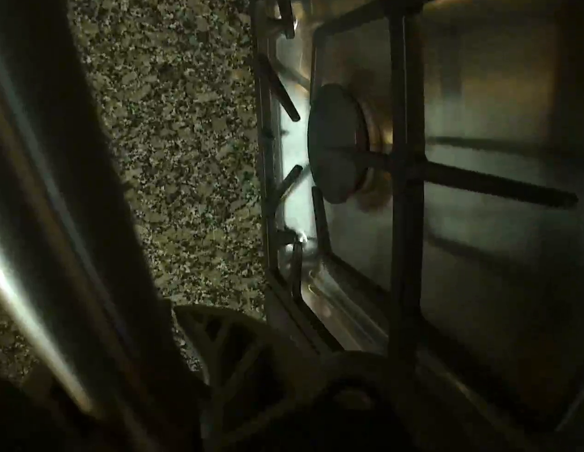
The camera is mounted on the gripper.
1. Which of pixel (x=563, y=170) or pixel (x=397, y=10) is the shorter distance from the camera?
pixel (x=563, y=170)
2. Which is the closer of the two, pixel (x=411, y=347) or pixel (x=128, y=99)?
pixel (x=411, y=347)
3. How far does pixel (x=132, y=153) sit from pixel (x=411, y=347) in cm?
34.5 cm
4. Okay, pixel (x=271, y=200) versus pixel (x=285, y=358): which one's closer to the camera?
pixel (x=285, y=358)
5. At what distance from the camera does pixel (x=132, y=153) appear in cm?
46.0 cm
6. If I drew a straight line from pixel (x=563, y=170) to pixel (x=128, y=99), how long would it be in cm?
40.6 cm
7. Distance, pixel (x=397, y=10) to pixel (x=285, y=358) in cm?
18.1 cm
